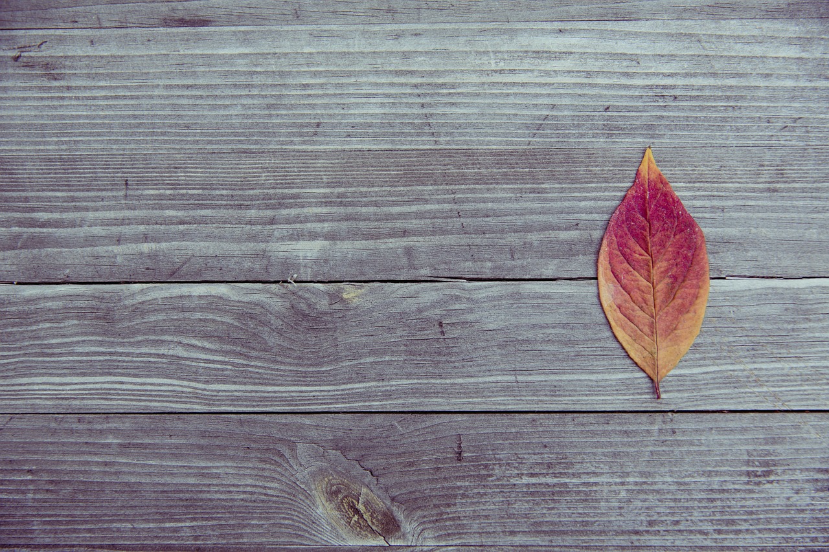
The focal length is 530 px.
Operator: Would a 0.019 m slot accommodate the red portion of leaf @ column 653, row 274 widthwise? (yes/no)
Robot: no
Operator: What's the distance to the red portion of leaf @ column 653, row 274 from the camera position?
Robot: It's about 17.8 cm away.
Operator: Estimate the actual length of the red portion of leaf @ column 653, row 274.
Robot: It's about 8.4 cm long.
